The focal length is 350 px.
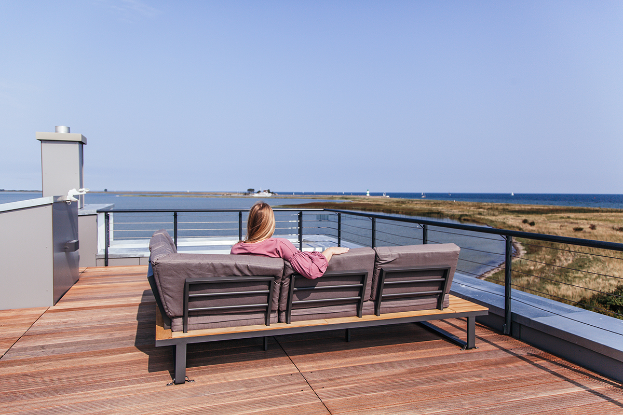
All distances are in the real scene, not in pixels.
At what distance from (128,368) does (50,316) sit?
161 cm

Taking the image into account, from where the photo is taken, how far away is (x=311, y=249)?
6.74 metres

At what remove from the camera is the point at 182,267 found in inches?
76.8

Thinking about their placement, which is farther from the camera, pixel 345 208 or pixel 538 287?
pixel 345 208

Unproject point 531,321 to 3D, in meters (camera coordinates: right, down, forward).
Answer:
(1.66, 0.86, 2.63)

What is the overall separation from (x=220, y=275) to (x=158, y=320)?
591 mm

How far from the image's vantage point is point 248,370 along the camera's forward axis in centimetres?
222

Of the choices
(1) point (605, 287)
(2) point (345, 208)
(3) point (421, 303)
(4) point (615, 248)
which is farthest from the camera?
(2) point (345, 208)

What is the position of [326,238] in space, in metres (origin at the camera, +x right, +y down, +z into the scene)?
(0.36, 0.72, 8.17)

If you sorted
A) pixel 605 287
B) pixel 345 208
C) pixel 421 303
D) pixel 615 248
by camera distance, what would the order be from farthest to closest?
pixel 345 208 → pixel 605 287 → pixel 421 303 → pixel 615 248

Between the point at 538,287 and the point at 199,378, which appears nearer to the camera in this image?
the point at 199,378

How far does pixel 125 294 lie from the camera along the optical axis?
400cm

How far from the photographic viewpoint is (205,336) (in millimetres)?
2020

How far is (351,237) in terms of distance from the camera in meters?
20.0

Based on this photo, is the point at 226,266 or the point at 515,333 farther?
the point at 515,333

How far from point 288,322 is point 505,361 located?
1501 millimetres

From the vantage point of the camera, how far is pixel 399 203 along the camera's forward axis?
1710 inches

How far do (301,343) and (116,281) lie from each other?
10.3 feet

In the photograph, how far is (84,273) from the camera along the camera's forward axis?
16.7 ft

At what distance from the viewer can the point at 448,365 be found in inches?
91.4

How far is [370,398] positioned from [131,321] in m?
2.32

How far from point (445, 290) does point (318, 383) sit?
1159 millimetres

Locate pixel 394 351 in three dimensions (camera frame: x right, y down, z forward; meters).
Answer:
(0.61, 1.05, 2.54)
